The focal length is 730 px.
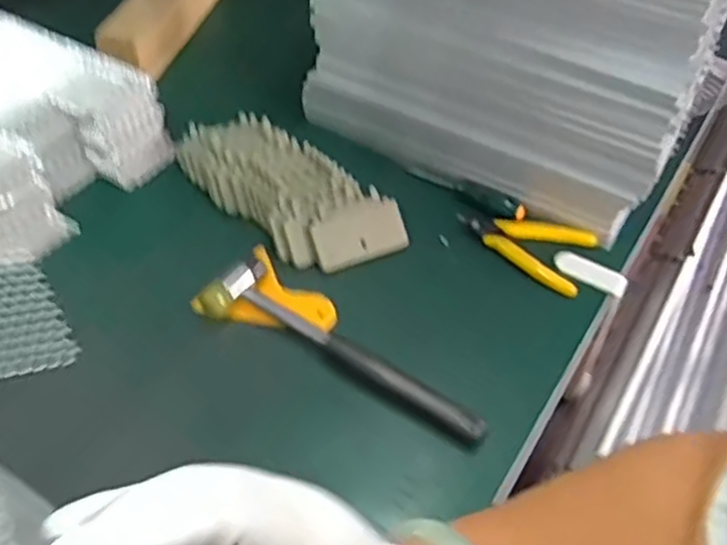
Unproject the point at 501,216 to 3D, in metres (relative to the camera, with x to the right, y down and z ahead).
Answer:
(0.128, -0.052, 0.677)

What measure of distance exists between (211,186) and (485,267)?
0.260 metres

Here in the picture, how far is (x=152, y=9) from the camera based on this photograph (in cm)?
79.8

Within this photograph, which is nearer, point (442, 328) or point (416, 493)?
point (416, 493)

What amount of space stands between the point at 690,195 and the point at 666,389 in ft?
1.087

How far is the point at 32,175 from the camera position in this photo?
606 millimetres

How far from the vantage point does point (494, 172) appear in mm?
683

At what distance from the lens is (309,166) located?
0.664 m

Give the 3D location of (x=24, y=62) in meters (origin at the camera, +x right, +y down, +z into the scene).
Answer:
(-0.319, -0.198, 0.676)

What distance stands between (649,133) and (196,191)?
40.3cm

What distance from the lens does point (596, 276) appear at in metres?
0.639

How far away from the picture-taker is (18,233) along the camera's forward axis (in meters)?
0.591

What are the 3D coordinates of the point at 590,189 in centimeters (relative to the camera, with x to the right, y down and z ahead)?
(20.0, -7.4, 64.0)

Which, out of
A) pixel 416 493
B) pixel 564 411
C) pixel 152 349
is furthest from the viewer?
pixel 564 411

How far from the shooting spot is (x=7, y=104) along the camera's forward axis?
2.054 feet

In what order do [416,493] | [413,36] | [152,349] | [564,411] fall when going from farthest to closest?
[564,411]
[413,36]
[152,349]
[416,493]

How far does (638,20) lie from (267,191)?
0.329 meters

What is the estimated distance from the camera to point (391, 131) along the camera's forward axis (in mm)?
718

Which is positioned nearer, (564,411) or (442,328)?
(442,328)

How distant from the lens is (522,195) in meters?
0.688

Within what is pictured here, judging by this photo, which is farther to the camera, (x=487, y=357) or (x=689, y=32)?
(x=487, y=357)

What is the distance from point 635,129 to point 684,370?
0.352 meters

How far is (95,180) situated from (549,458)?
50.3 cm
